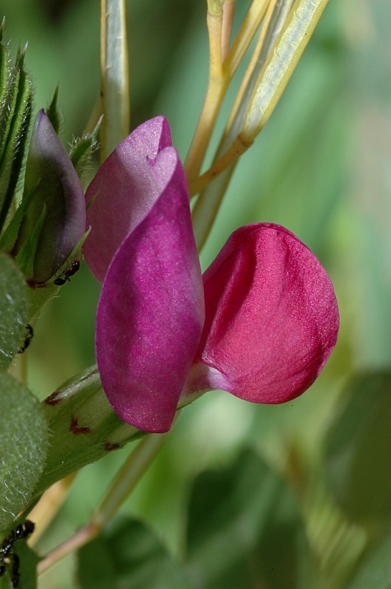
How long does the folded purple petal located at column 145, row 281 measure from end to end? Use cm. roughly 1.6 cm
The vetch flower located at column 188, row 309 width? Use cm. roughly 1.3 cm
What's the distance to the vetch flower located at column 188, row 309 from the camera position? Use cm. roughly 6.0 cm
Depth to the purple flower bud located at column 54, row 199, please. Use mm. roughly 61 mm
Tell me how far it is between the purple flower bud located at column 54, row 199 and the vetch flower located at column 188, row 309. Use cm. roughly 0.9 cm
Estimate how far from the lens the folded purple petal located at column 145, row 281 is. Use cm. roughly 5.8 cm
